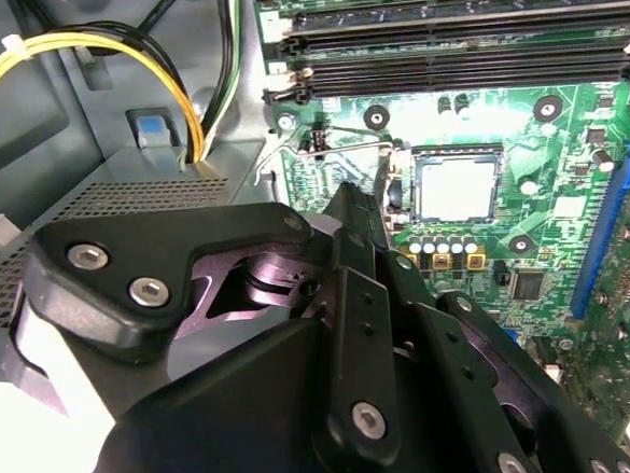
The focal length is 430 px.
Question: For this image, determine the depth of the point at 355,416.
Answer: 6.3 cm

Question: Based on this photo, what's the distance between the point at 612,137 and the point at 92,432?
Answer: 22.1 cm

Question: How far off is the point at 239,431 from whoever took this picture?
Answer: 6.0 cm

Question: Which lies at a shorter distance from the camera: the point at 430,352 or the point at 92,432?
Answer: The point at 92,432

Question: Relative to the point at 413,400, how far back does the point at 612,137 sit?
Answer: 10.6 cm

